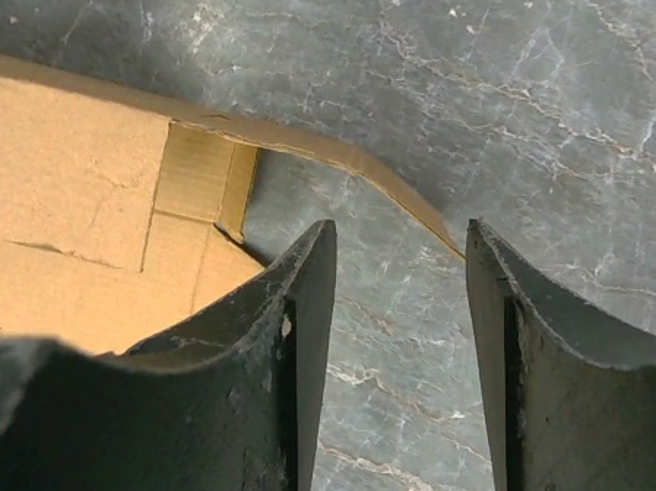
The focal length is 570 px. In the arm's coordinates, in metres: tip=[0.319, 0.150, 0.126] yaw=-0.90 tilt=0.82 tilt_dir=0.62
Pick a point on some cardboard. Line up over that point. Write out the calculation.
Cardboard: at (91, 189)
Where the gripper would land: (387, 194)
Gap right in the image ≈ -0.091 m
Gap up in the image ≈ 0.011 m
Image right, in the arm's axes = (cos(yaw), sin(yaw)) = (cos(-0.90), sin(-0.90)) = (0.622, -0.783)
Image up, in the arm's axes = (-sin(yaw), cos(yaw)) = (0.783, 0.622)
Move = gap right × image right + gap up × image up = -0.091 × (0.622, -0.783) + 0.011 × (0.783, 0.622) = (-0.048, 0.078) m
Target = tip + move = (0.319, 0.150) + (-0.048, 0.078) = (0.271, 0.228) m
Length of the move = √((-0.048)² + 0.078²) = 0.092 m
Already lined up (within 0.02 m)? 0.092 ≥ 0.02, so no
